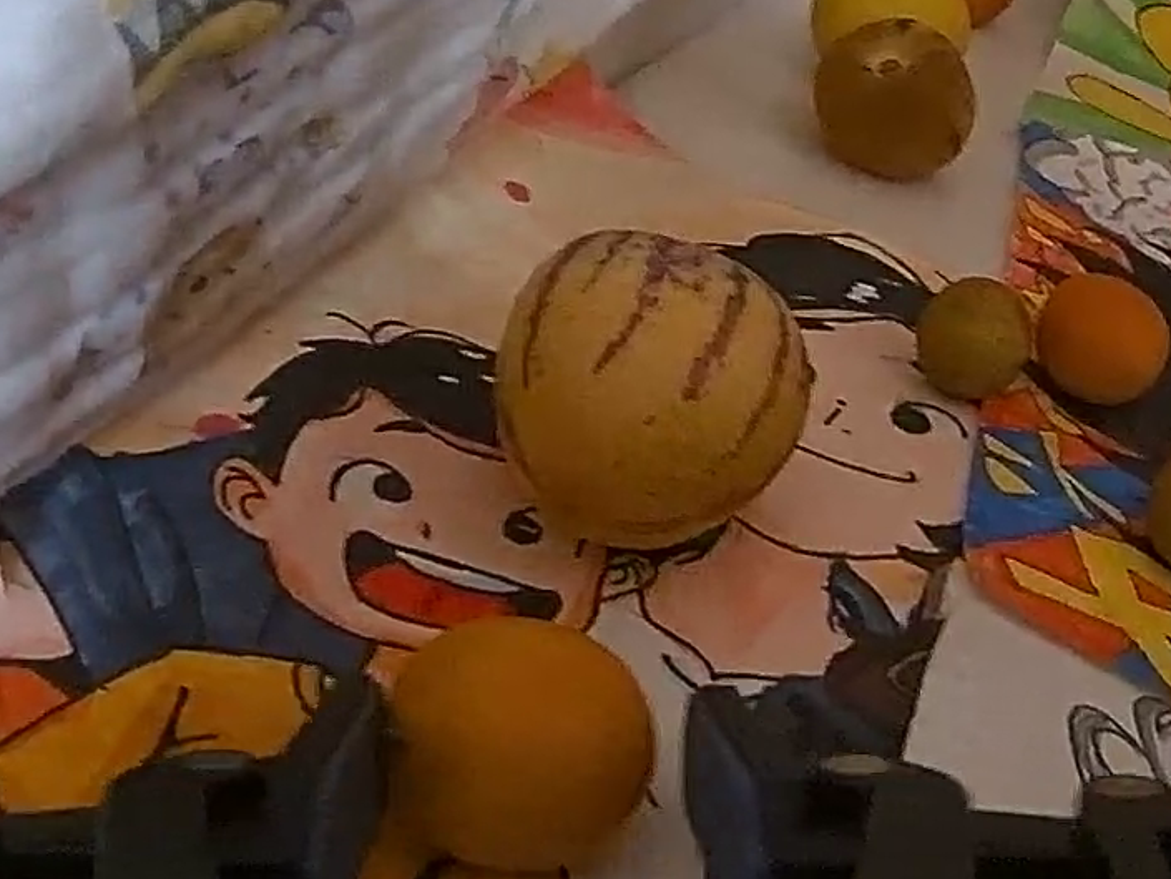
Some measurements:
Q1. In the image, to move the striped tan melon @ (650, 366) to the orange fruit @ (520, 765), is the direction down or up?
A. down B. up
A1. A. down

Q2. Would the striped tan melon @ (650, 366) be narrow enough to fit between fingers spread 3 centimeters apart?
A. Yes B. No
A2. B. No

